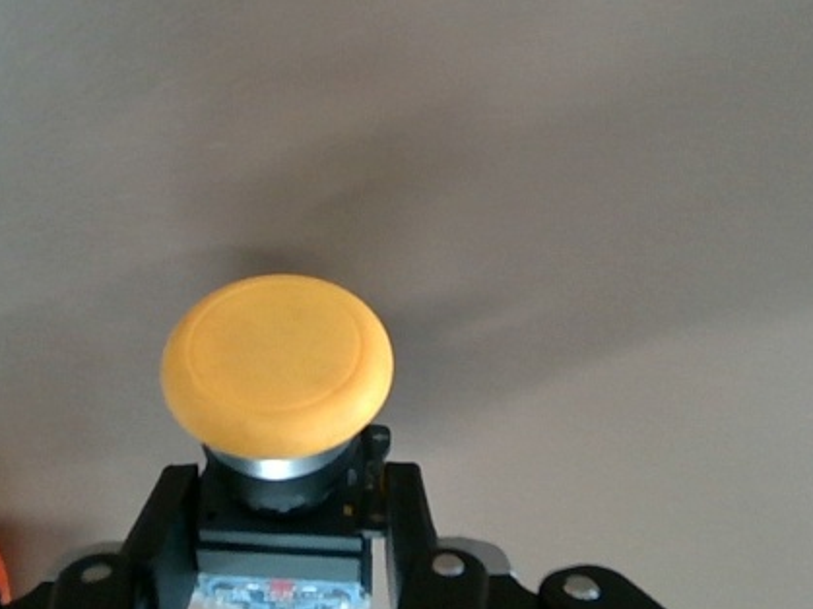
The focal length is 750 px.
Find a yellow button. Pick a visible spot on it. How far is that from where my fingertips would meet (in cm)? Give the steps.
Where the fingertips would meet: at (292, 505), depth: about 16.4 cm
Yellow button: at (280, 363), depth: about 11.9 cm
Ahead = object depth - fingertip depth = 11.9 - 16.4 = -4.5 cm
Right of the fingertips: about 0.1 cm
Down from the fingertips: about -4.0 cm
Total distance = sqrt(ahead^2 + right^2 + down^2) = sqrt((-4.5)^2 + 0.1^2 + (-4.0)^2) = 6.0 cm
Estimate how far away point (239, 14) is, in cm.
12.8
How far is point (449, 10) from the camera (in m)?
0.13
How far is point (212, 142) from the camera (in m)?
0.14
